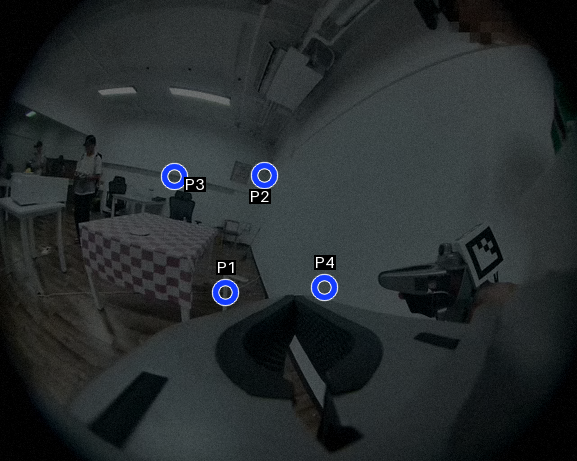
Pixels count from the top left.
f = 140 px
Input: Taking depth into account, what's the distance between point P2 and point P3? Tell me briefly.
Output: About 7.7 feet apart.
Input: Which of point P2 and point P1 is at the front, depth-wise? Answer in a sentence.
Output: Point P1 is the nearer one.
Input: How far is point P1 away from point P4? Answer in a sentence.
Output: It comes to 2.0 feet.
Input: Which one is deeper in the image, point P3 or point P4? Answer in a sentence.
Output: Point P3 is deeper.
